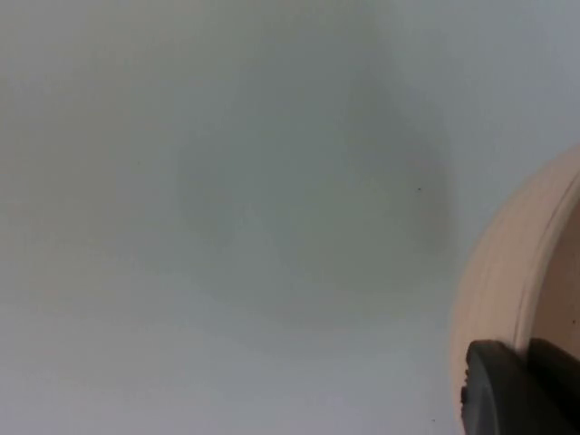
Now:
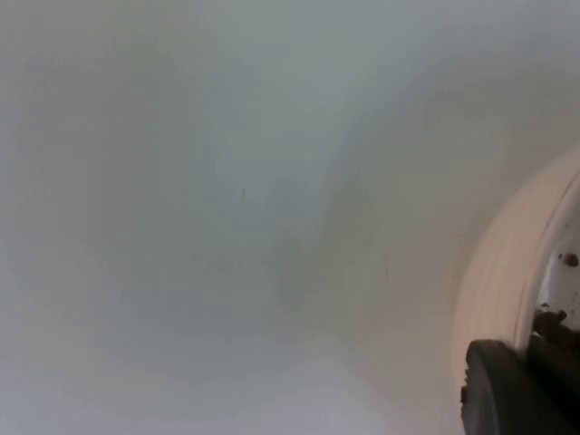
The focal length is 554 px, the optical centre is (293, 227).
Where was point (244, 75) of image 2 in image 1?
[138, 78]
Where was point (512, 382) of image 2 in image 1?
on the gripper
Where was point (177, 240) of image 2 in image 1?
[91, 194]
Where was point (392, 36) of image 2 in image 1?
[244, 54]
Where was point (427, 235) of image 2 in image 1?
[273, 190]
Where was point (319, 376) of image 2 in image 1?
[198, 289]
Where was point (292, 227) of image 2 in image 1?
[176, 185]
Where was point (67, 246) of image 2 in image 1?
[8, 197]
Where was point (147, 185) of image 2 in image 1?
[67, 154]
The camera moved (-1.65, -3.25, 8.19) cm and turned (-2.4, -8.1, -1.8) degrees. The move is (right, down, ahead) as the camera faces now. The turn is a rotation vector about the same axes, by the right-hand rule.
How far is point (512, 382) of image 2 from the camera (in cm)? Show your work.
Match in image 1: it moves with the camera, so can't triangulate
Depth ≈ 9.7 cm
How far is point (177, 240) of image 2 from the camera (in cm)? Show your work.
Match in image 1: (91, 194)
Lens distortion: small
With the camera's turn undone = (91, 194) rotated by (2.4, 8.1, 1.8) degrees = (177, 167)
Shift in y = 167 - 240 = -73 px
Pixels from centre = 167 - 227 = -60 px
Depth = (focal length × move down - pixels from centre × move ahead) / shift = (554 × (-3.25) - (-60) × 8.19) / (-73) = (-1800.5 - (-491.4)) / (-73) = -1309.1 / (-73) = 17.9 cm
